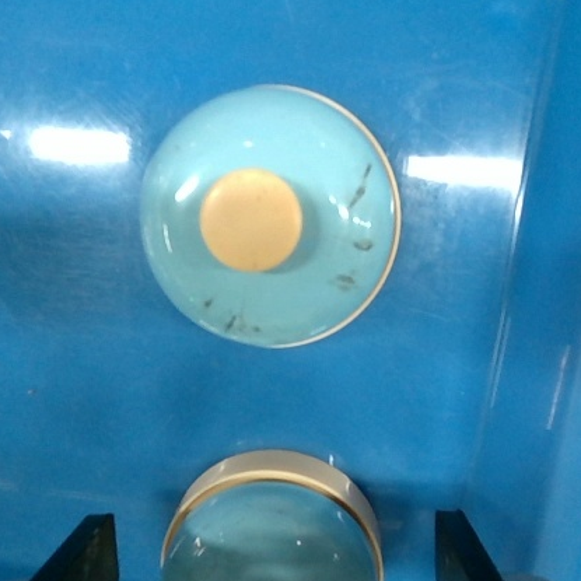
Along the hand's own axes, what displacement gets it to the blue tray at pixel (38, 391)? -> Left by 7.1 centimeters, up by 3.9 centimeters, forward by 0.4 centimeters.
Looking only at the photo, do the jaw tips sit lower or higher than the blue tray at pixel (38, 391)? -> Lower.
